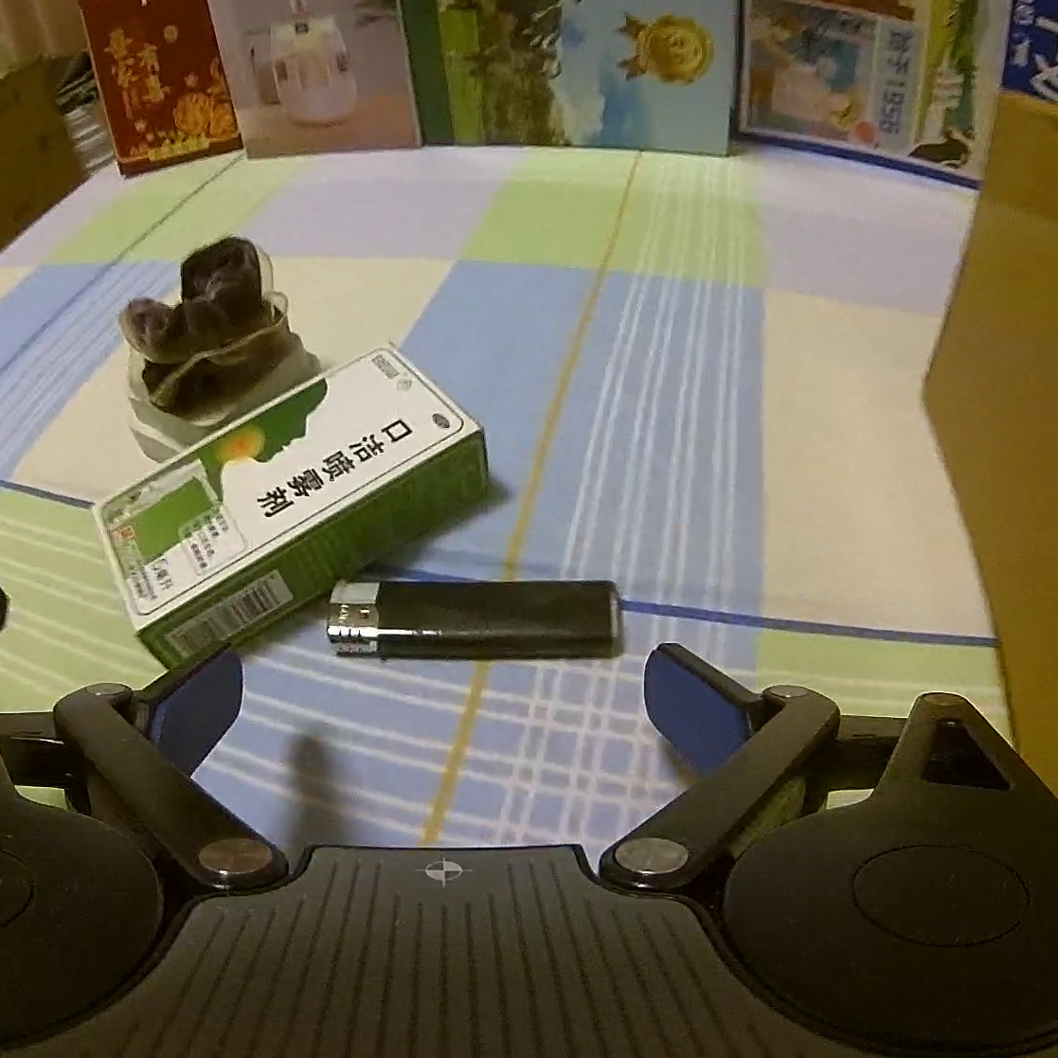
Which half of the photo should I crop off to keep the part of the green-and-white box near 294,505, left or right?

right

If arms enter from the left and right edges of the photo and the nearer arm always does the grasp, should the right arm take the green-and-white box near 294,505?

no

